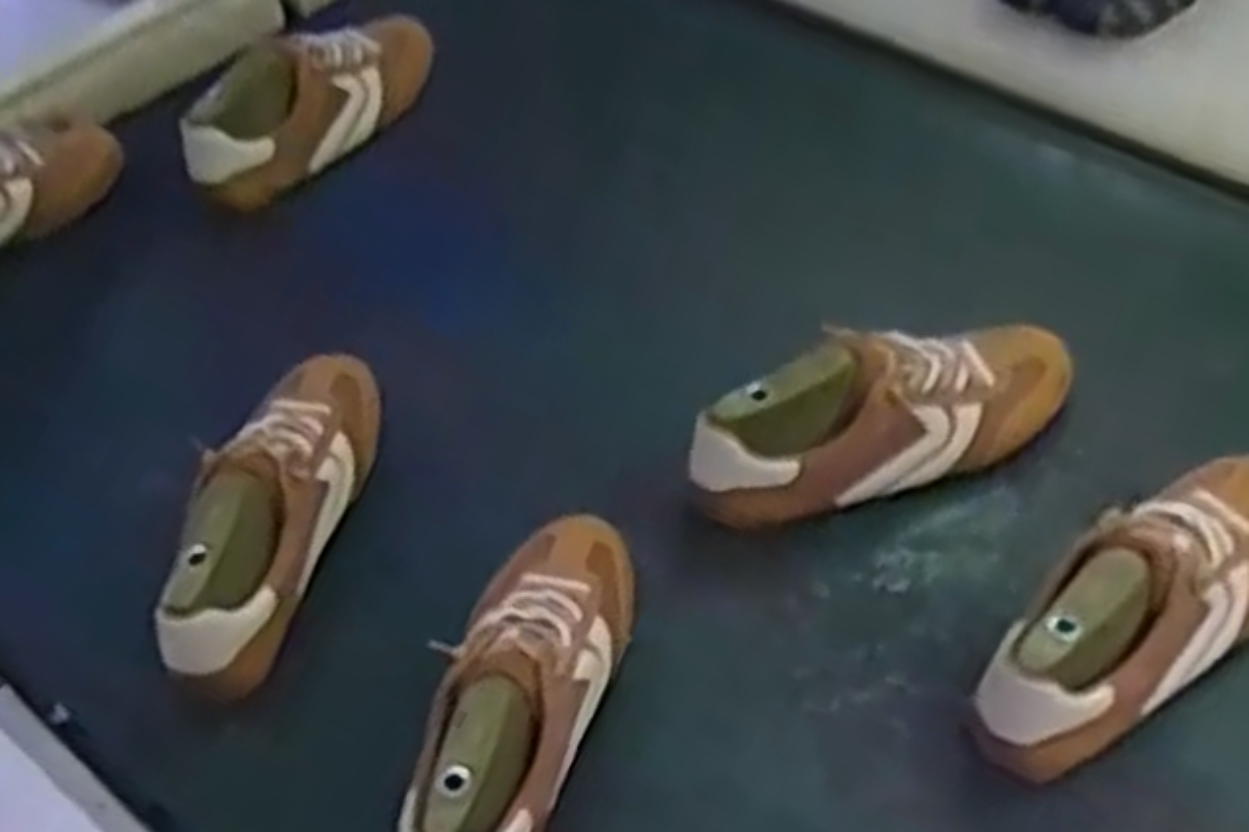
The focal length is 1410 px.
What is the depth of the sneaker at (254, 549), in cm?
85.5
